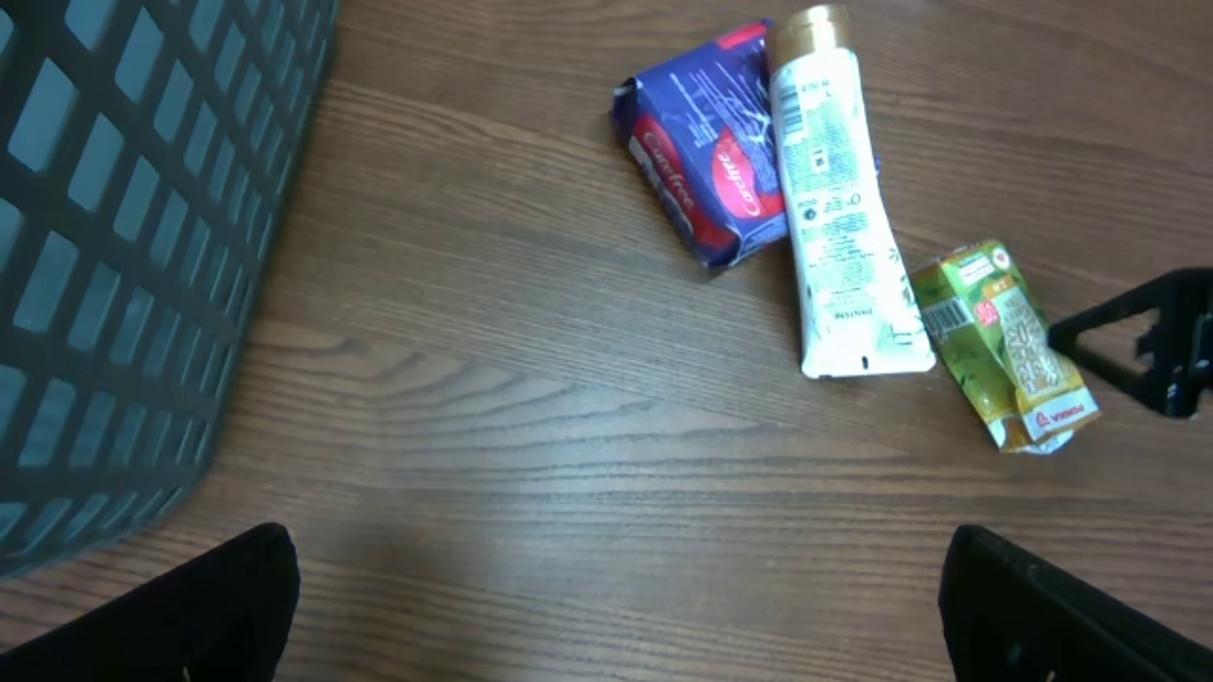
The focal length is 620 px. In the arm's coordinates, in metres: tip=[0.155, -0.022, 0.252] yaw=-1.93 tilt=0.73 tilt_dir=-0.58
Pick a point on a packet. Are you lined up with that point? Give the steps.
Packet: pixel (1030, 396)
Where the gripper would land if it went straight down: (515, 514)
Error right in the picture: about 0.298 m
Error up in the picture: about 0.070 m
Picture right, in the arm's axes = (cos(yaw), sin(yaw)) = (cos(-1.93), sin(-1.93)) = (-0.352, -0.936)
Picture up, in the arm's axes = (-sin(yaw), cos(yaw)) = (0.936, -0.352)
Move = error right * picture right + error up * picture up = 0.298 * (-0.352, -0.936) + 0.070 * (0.936, -0.352) = (-0.039, -0.304) m
New position = tip + move = (0.155, -0.022) + (-0.039, -0.304) = (0.116, -0.326) m
Distance to move = sqrt((-0.039)^2 + (-0.304)^2) = 0.306 m
Lined up (within 0.02 m)? 0.306 >= 0.02, so no
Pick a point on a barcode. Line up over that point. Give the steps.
Barcode: pixel (944, 315)
Where the gripper would land if it went straight down: (515, 514)
Error right in the picture: about 0.262 m
Error up in the picture: about 0.124 m
Picture right, in the arm's axes = (cos(yaw), sin(yaw)) = (cos(-1.93), sin(-1.93)) = (-0.352, -0.936)
Picture up, in the arm's axes = (-sin(yaw), cos(yaw)) = (0.936, -0.352)
Move = error right * picture right + error up * picture up = 0.262 * (-0.352, -0.936) + 0.124 * (0.936, -0.352) = (0.024, -0.289) m
New position = tip + move = (0.155, -0.022) + (0.024, -0.289) = (0.179, -0.311) m
Distance to move = sqrt(0.024^2 + (-0.289)^2) = 0.290 m
Lined up already (within 0.02 m)? 0.290 >= 0.02, so no
